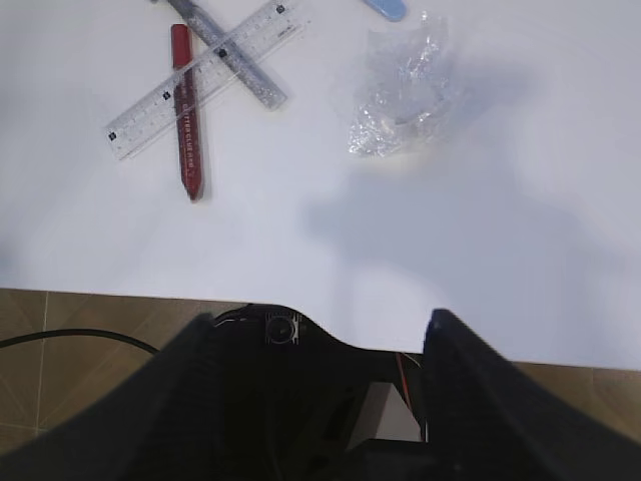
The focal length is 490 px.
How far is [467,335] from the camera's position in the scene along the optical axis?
102mm

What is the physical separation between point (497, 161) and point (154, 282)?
249 millimetres

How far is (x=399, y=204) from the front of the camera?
1.056ft

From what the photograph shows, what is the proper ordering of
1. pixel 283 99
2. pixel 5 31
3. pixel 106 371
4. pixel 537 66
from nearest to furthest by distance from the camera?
1. pixel 537 66
2. pixel 283 99
3. pixel 5 31
4. pixel 106 371

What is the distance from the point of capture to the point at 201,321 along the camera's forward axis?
0.109 meters

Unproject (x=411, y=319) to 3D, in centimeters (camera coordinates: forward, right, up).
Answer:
(31.4, 5.6, -6.2)

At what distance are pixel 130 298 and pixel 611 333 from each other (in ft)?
3.661

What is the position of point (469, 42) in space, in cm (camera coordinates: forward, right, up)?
(32.0, 9.5, 11.6)

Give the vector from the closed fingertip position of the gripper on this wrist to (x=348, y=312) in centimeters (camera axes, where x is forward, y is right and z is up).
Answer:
(20.2, 1.8, -3.4)

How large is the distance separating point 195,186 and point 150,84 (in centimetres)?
9.2

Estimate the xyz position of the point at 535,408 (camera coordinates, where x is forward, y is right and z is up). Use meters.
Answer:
(0.077, 0.033, -0.029)

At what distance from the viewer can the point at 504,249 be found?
305 millimetres

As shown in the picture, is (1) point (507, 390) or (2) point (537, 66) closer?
(1) point (507, 390)

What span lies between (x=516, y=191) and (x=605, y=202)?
5.0 cm

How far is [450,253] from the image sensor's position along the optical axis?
1.024 ft

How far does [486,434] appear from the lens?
0.081 meters

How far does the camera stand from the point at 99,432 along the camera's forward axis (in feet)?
0.231

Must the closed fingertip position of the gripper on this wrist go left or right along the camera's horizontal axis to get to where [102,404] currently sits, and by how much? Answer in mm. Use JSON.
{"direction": "left", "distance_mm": 34}

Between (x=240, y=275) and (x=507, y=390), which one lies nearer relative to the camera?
(x=507, y=390)

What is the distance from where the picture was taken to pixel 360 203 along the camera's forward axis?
1.076 ft

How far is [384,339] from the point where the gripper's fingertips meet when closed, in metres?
0.206

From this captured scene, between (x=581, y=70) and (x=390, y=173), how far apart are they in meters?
0.131

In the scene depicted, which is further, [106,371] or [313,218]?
[106,371]

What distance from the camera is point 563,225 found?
11.75 inches

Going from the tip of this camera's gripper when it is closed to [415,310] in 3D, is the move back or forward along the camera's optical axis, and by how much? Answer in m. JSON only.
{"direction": "forward", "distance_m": 0.193}

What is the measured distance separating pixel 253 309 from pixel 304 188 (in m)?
0.753

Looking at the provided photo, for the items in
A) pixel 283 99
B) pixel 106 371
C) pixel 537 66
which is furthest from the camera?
pixel 106 371
